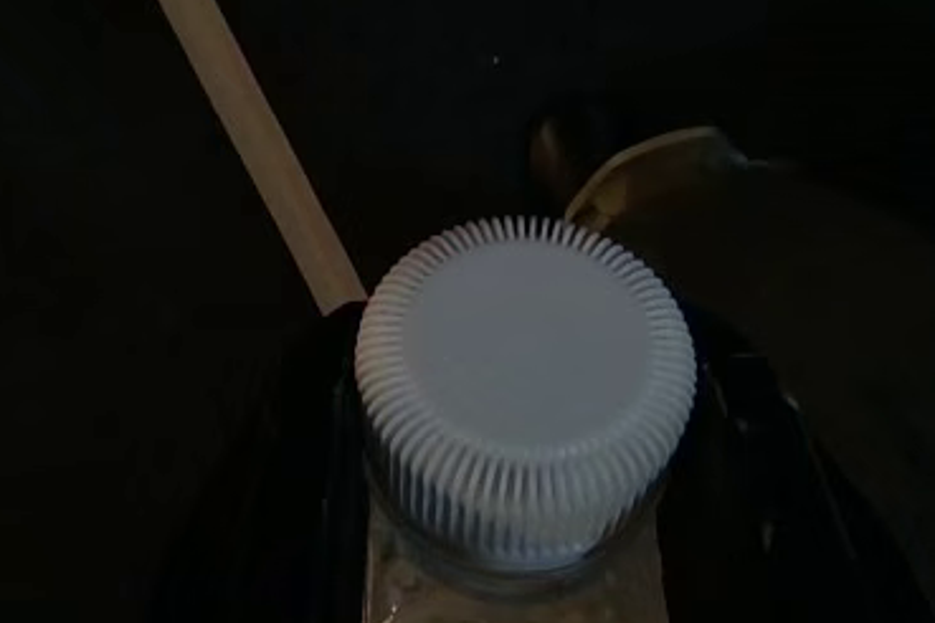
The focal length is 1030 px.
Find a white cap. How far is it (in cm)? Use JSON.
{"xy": [525, 363], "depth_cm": 8.3}
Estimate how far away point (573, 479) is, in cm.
7.7
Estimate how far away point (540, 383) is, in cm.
8.1
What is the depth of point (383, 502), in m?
0.085
